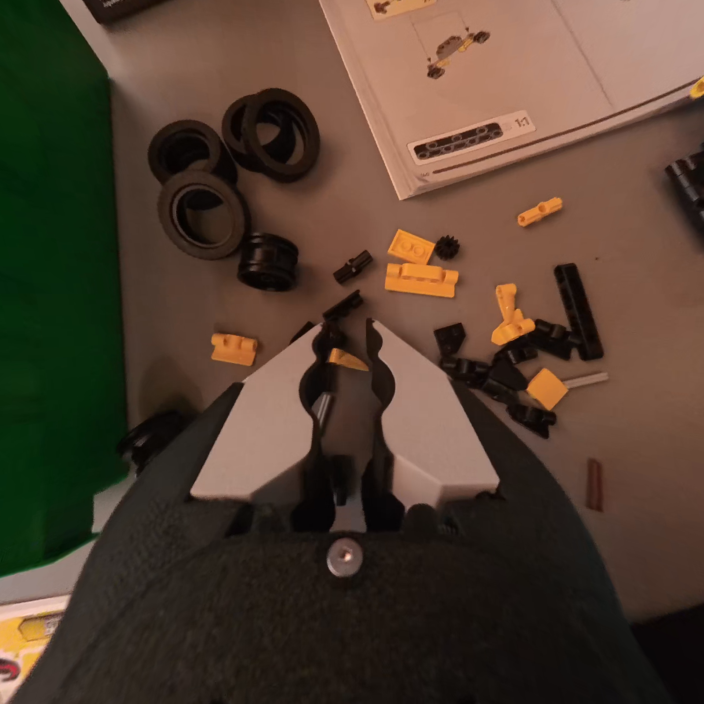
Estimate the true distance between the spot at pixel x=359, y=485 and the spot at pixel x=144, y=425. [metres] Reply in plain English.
A straight line from the spot at pixel x=359, y=485 to the spot at pixel x=144, y=425 would be 0.110 m long.

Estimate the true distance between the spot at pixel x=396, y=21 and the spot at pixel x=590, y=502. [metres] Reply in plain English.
A straight line from the spot at pixel x=396, y=21 to the spot at pixel x=590, y=502 would be 0.311 m long.

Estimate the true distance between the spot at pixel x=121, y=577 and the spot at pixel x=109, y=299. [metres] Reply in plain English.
A straight line from the spot at pixel x=121, y=577 to the spot at pixel x=109, y=299 would be 0.167 m long.

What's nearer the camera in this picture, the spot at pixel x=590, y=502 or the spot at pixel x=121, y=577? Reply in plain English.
The spot at pixel x=590, y=502 and the spot at pixel x=121, y=577 differ in depth, and the closer of them is the spot at pixel x=121, y=577.

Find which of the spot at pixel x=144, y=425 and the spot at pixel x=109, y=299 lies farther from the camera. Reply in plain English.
Checking the spot at pixel x=144, y=425 against the spot at pixel x=109, y=299, the farther from the camera turns out to be the spot at pixel x=109, y=299.

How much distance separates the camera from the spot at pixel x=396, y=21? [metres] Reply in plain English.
The camera sees the spot at pixel x=396, y=21 at a depth of 0.194 m.

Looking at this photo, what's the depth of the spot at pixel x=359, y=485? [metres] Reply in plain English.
The distance from the camera to the spot at pixel x=359, y=485 is 0.159 m.

